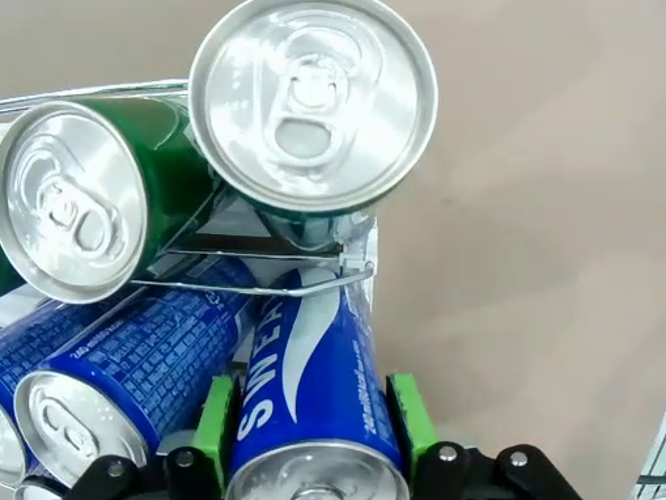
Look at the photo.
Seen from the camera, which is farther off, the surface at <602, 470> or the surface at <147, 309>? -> the surface at <602, 470>
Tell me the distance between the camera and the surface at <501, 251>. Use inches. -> 9.6 inches
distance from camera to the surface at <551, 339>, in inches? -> 10.0 inches
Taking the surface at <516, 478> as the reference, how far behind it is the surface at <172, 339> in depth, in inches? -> 2.4 inches
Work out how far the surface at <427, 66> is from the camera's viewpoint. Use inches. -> 3.7 inches
